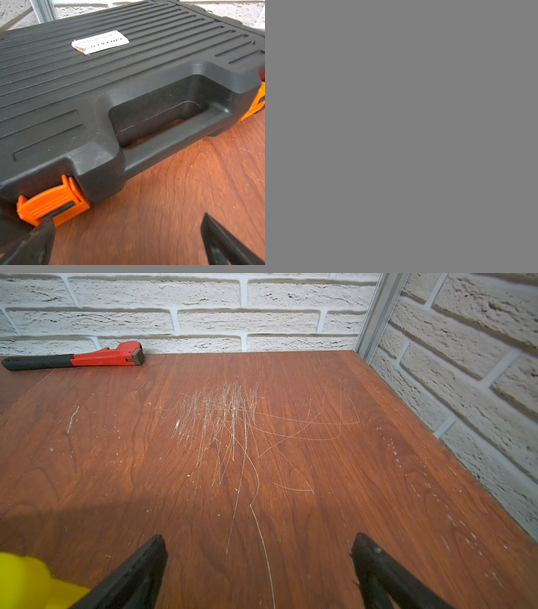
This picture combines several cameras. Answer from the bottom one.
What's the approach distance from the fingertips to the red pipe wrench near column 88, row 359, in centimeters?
About 30.0 cm.
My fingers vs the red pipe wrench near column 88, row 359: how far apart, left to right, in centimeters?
Close to 29.9 cm to the left.
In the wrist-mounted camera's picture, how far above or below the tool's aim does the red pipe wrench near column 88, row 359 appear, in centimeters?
Just 5.3 cm up.
